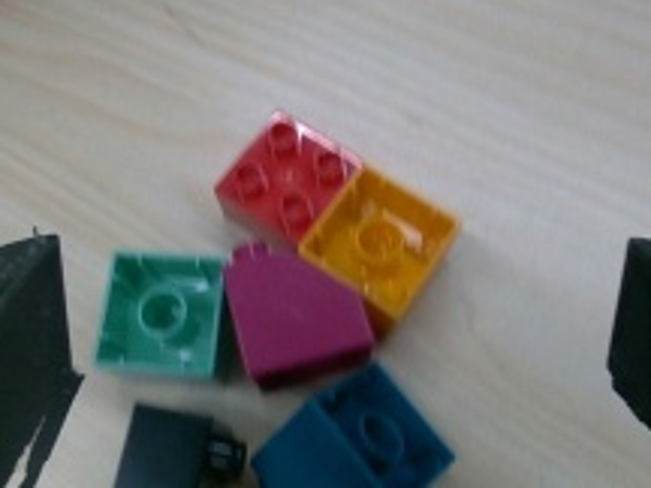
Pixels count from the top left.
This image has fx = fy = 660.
Checking: how far is the red brick at (287, 173) from my camera right now? Reply in plain English.
=> The range from the camera to the red brick at (287, 173) is 186 mm.
Checking: how far is pixel (622, 432) from my camera right now? Reply in plain English.
=> The range from the camera to pixel (622, 432) is 179 mm.
Checking: how far is pixel (73, 411) from my camera right now? Reply in plain English.
=> The range from the camera to pixel (73, 411) is 183 mm.
Checking: how far is pixel (209, 94) from my camera right now? Reply in plain English.
=> The range from the camera to pixel (209, 94) is 219 mm.
